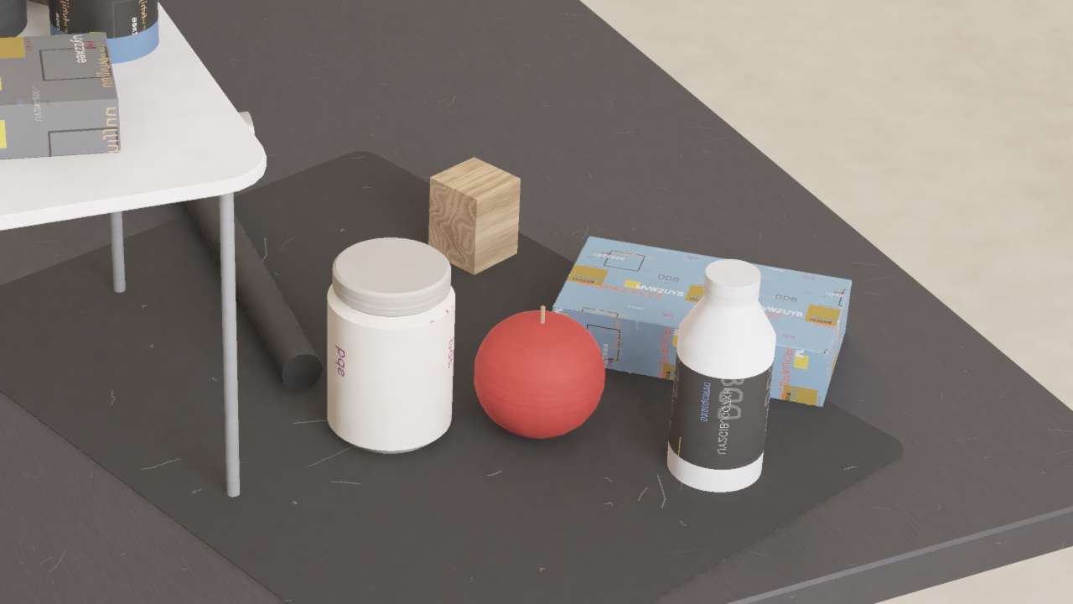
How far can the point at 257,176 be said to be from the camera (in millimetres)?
1228

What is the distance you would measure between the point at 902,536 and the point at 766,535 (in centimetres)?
7.5

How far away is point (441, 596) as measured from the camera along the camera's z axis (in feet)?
4.18

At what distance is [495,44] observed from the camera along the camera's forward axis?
1862 millimetres

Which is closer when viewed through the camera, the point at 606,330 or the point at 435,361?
the point at 435,361

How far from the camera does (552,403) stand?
1.36 m

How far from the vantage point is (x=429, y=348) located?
1351 millimetres

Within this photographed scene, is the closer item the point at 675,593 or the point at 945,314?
the point at 675,593

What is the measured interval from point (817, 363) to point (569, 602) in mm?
246

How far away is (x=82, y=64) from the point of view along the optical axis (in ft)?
4.10

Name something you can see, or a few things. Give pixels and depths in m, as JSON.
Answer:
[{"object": "bottle", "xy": [722, 382], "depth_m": 1.329}, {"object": "block", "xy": [474, 215], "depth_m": 1.538}]

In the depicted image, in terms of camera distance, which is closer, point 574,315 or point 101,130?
point 101,130

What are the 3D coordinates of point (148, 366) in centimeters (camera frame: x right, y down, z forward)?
(-23.0, 3.8, 145.1)

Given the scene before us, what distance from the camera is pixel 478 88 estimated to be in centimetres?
179.5

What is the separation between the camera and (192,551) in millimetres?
1298

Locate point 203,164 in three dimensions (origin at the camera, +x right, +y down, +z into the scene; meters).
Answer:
(-0.167, -0.069, 1.225)

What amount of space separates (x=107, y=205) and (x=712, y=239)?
1.753 ft

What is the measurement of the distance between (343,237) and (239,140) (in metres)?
0.35
